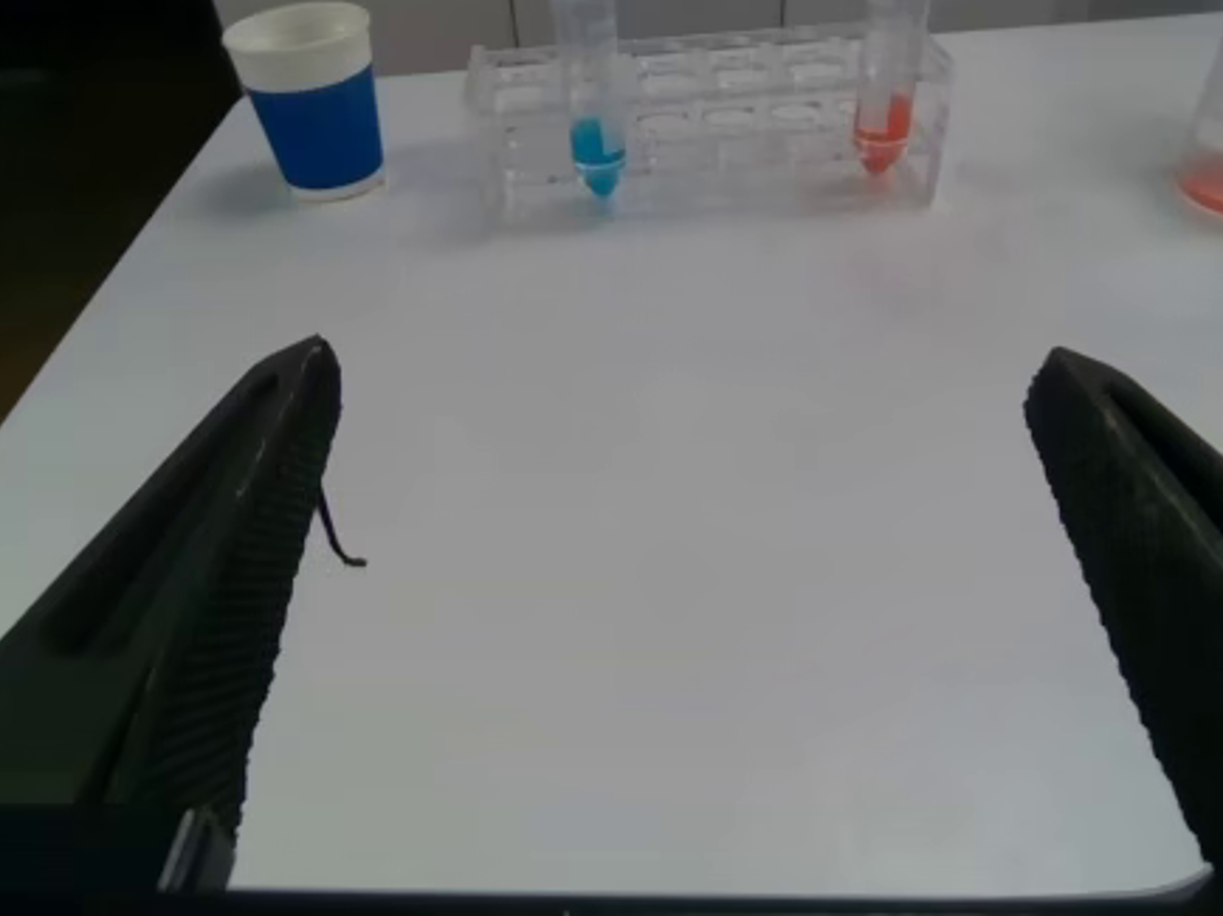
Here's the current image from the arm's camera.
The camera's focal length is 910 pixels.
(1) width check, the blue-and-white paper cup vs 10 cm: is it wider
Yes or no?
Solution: no
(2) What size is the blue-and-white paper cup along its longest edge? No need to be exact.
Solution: about 11 cm
